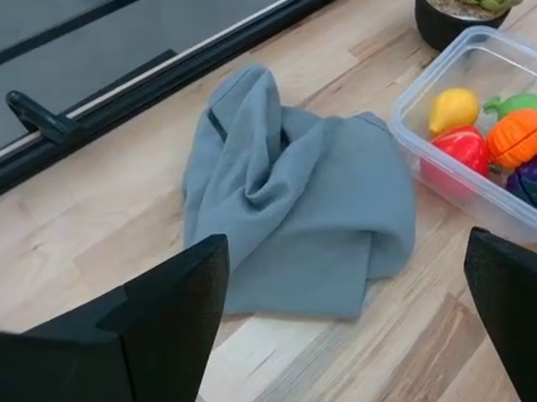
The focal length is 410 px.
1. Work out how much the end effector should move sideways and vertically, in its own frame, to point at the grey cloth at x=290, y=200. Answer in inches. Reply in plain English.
Aligning the claw with the grey cloth at x=290, y=200 in the gripper frame takes 0.9 inches to the left and 2.2 inches down.
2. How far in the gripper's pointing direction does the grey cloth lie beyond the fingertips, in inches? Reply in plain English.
Along the gripper's pointing direction, the grey cloth lies ahead of the fingertips by 6.5 inches.
